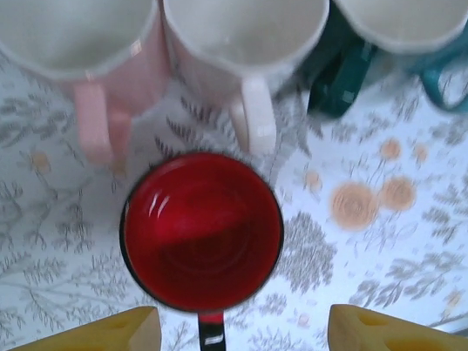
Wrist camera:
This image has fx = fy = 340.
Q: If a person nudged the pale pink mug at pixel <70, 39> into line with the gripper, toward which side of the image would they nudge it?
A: right
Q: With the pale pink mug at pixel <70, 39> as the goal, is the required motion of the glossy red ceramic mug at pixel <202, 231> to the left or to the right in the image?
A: left
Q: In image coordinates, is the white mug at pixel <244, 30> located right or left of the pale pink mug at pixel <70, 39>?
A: right
